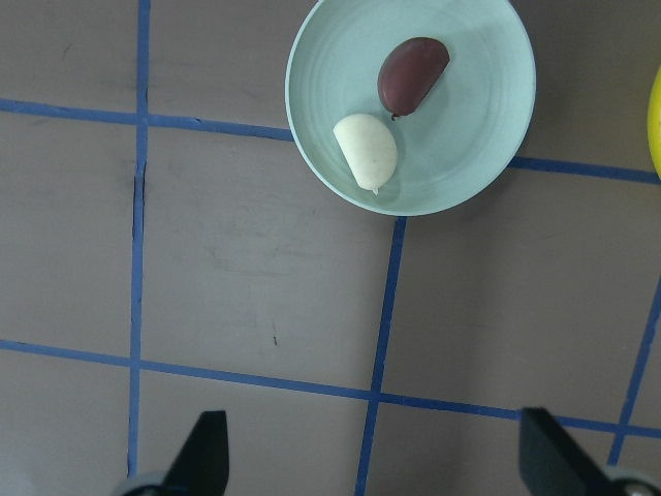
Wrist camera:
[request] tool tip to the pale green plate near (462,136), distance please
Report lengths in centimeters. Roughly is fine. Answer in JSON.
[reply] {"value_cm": 31}
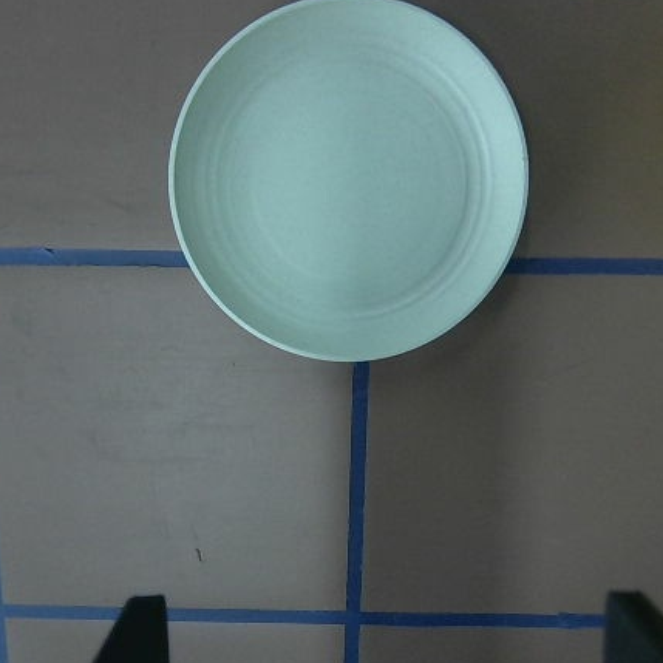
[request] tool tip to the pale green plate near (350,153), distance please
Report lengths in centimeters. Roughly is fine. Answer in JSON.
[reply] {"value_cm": 31}
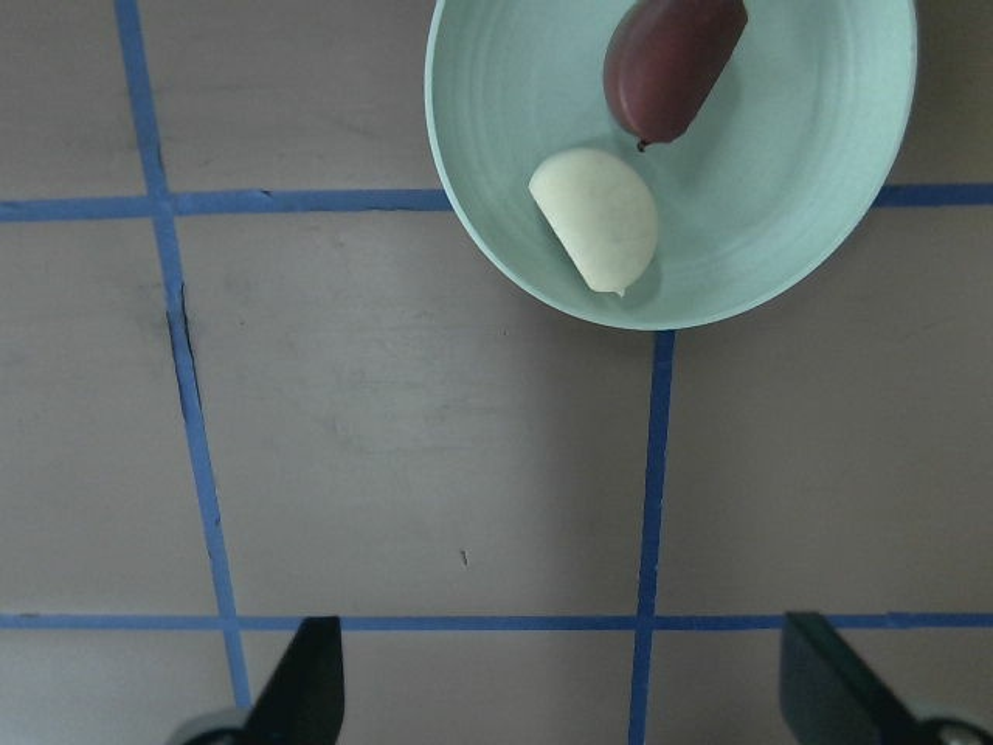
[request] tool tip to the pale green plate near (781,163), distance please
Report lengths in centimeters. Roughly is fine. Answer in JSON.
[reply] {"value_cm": 25}
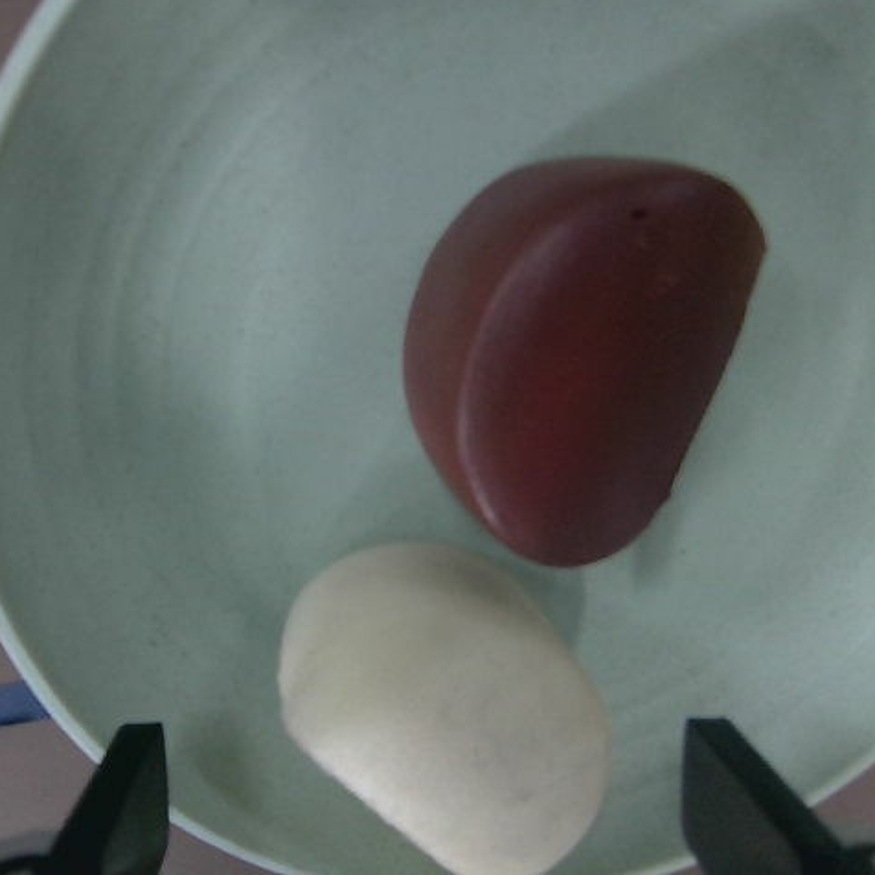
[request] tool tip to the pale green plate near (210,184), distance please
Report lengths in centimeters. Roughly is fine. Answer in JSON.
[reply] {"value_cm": 11}
